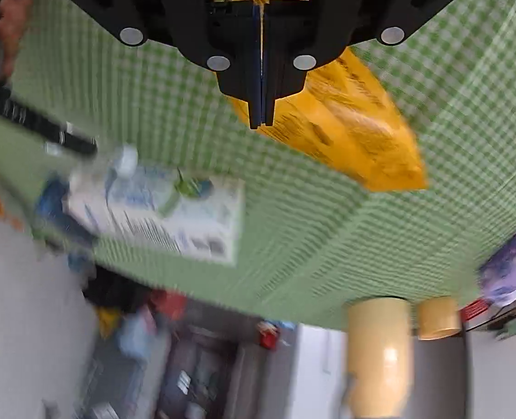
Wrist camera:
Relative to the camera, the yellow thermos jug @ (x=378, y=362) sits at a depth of 0.43 meters.
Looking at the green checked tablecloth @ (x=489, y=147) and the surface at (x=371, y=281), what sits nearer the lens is the green checked tablecloth @ (x=489, y=147).
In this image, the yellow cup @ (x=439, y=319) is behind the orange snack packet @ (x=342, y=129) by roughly 0.29 meters.
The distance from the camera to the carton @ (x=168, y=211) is 0.27 meters.
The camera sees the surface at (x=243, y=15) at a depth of 0.06 meters.
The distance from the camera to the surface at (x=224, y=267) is 0.48 meters.
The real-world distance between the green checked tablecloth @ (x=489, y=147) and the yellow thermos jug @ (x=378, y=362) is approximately 0.41 meters.
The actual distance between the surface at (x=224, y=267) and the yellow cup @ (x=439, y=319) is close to 0.45 meters.
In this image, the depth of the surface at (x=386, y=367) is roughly 0.42 meters.
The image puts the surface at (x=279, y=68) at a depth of 0.08 meters.
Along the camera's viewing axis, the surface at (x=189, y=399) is 3.73 meters out.
